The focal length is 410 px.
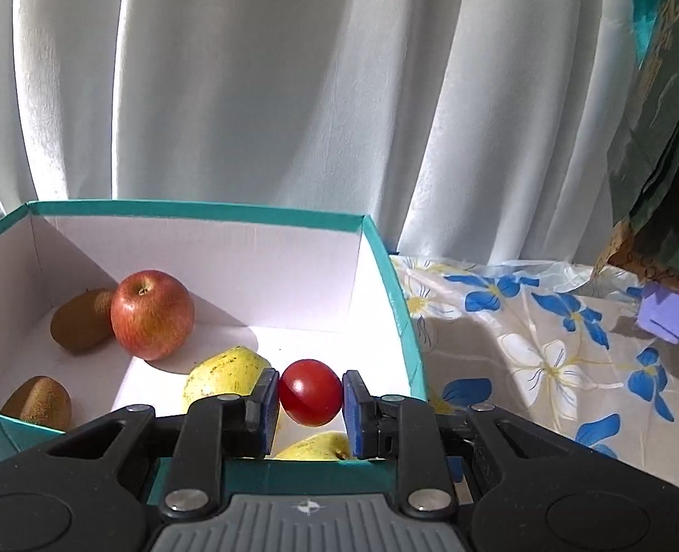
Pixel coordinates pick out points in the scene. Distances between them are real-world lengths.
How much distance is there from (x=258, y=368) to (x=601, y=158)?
0.445 metres

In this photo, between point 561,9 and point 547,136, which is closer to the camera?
point 561,9

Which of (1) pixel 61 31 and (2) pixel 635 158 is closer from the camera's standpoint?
(2) pixel 635 158

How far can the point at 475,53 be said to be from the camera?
0.358 metres

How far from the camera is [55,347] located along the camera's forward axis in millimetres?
276

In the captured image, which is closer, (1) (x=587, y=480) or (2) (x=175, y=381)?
(1) (x=587, y=480)

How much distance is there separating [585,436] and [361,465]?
243 millimetres

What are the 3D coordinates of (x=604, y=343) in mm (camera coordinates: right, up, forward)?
(288, -71, 375)

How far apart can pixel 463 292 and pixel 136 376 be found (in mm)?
322

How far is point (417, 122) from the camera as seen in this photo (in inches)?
16.26

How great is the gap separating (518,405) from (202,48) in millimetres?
431

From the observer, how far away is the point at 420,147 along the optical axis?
0.429 m

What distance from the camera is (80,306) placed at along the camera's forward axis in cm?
27.6

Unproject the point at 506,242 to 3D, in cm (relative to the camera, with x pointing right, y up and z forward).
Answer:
(20.4, 4.0, 47.4)

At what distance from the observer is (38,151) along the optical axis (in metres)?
0.377

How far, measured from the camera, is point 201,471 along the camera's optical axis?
62 mm

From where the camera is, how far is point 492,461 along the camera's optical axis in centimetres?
6.8

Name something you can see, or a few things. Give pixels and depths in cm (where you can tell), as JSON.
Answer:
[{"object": "red apple", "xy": [152, 314], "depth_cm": 26.0}, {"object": "small red tomato", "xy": [310, 392], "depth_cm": 12.6}, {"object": "pear", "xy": [226, 374], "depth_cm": 21.4}, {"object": "purple block", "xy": [676, 321]}]
